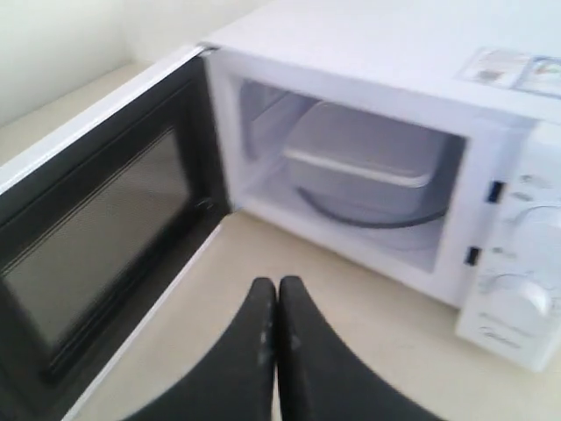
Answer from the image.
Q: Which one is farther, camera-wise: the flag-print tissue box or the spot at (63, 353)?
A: I'd need a view that shows the flag-print tissue box, and this one doesn't.
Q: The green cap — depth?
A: I don't see a green cap.
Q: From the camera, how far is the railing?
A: I can't find the railing in this picture.
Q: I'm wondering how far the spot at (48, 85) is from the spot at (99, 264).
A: About 72 centimetres.
